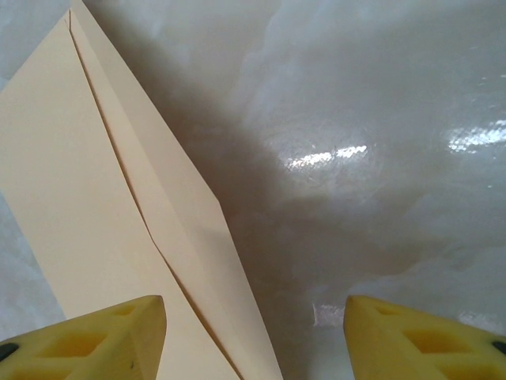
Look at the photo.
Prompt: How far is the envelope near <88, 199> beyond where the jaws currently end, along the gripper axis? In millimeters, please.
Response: 74 mm.

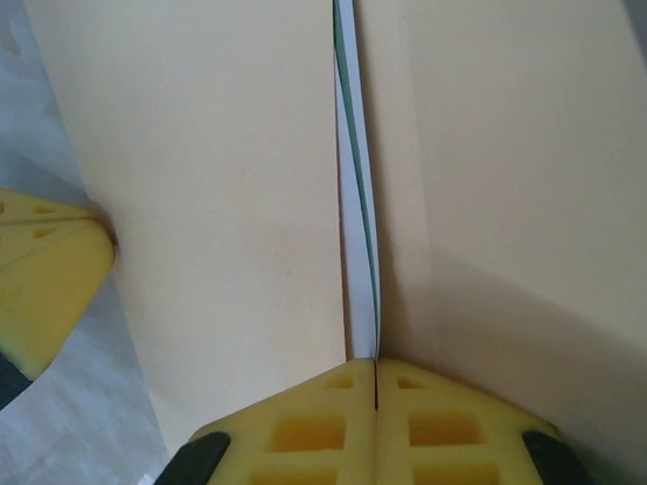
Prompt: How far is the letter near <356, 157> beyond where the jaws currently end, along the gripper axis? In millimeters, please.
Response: 9 mm.

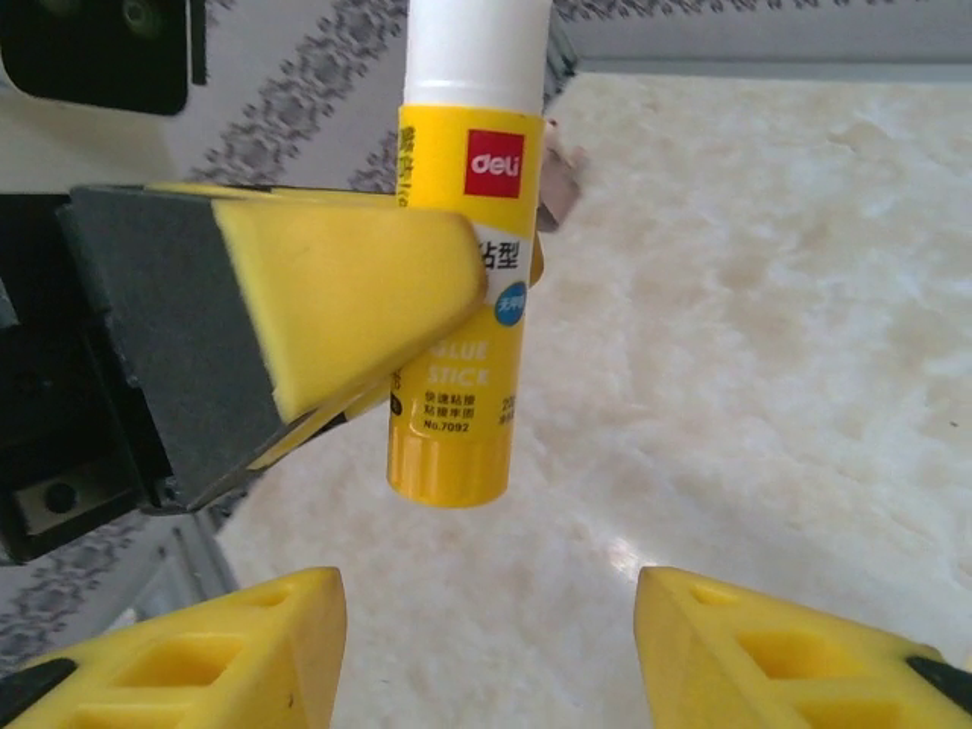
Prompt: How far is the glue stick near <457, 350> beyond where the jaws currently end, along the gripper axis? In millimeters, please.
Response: 26 mm.

